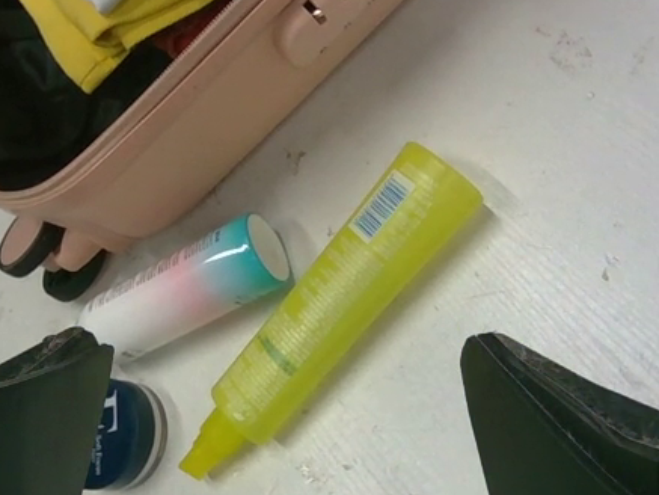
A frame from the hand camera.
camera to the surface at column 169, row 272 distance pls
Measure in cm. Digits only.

35.4

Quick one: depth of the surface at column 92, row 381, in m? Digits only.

0.137

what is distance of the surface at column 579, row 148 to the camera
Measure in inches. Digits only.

12.8

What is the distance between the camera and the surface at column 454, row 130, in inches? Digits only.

14.0

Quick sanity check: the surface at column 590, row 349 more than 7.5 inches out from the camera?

Yes

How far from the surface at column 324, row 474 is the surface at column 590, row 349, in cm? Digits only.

14.1

